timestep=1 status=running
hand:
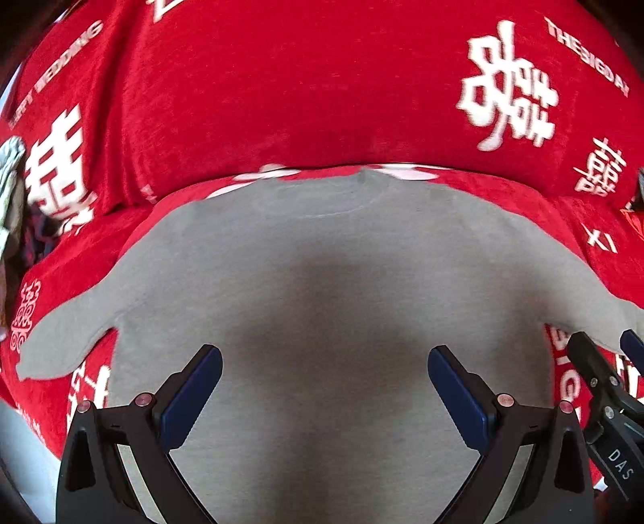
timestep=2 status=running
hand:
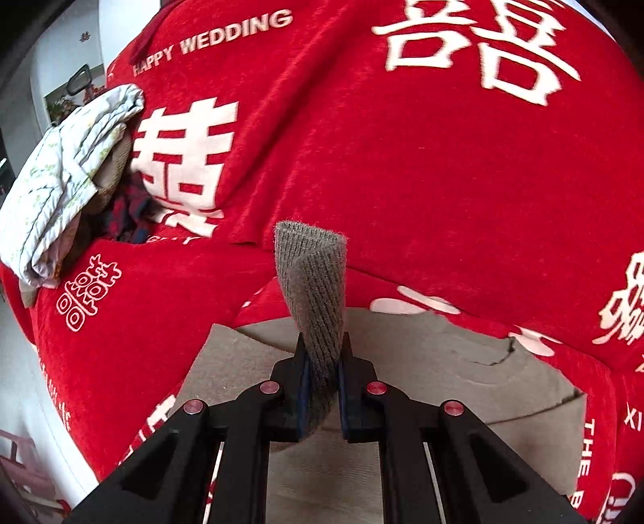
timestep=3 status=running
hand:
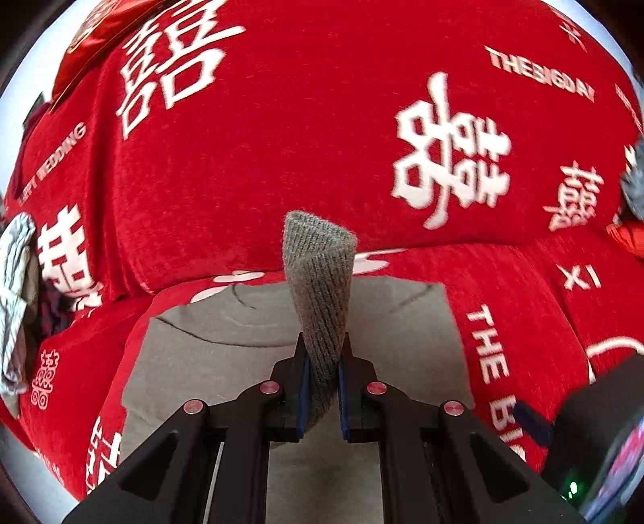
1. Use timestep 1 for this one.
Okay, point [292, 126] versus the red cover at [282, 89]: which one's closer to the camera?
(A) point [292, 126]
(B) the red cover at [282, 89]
(B) the red cover at [282, 89]
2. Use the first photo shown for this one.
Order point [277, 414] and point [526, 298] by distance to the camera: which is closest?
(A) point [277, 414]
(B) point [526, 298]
(A) point [277, 414]
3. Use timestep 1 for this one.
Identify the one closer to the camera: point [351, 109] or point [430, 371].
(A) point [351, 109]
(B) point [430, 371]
(B) point [430, 371]
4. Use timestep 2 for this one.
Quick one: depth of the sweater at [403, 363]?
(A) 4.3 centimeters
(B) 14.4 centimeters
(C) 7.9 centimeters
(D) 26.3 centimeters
(D) 26.3 centimeters
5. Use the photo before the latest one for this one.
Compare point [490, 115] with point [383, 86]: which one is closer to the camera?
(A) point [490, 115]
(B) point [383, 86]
(A) point [490, 115]
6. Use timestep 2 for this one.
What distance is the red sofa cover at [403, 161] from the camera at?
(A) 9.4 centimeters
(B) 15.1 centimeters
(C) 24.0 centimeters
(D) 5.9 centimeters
(C) 24.0 centimeters
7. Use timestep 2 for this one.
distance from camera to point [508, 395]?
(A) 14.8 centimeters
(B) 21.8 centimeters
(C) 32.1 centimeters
(B) 21.8 centimeters
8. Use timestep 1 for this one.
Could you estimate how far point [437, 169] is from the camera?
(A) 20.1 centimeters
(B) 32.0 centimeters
(B) 32.0 centimeters
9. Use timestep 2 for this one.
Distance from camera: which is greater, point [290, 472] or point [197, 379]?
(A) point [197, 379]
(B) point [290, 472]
(A) point [197, 379]
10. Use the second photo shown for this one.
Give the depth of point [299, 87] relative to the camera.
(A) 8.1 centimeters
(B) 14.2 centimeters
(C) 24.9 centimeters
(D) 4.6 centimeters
(C) 24.9 centimeters
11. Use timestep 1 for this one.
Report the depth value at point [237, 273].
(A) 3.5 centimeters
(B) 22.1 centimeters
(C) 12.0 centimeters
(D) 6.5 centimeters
(B) 22.1 centimeters
